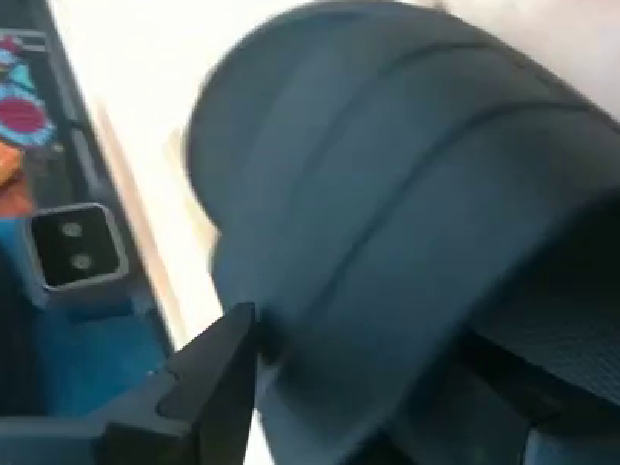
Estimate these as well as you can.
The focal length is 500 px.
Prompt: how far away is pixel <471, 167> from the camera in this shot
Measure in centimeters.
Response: Somewhere near 7.7 cm.

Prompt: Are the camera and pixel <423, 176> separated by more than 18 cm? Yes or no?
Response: No.

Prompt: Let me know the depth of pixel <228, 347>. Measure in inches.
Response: It's 3.1 in away.

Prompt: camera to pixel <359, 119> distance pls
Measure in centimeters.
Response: 9.0 cm or so.

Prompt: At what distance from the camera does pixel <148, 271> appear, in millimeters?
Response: Maybe 260 mm.

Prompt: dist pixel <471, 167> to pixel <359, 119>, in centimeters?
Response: roughly 2.3 cm

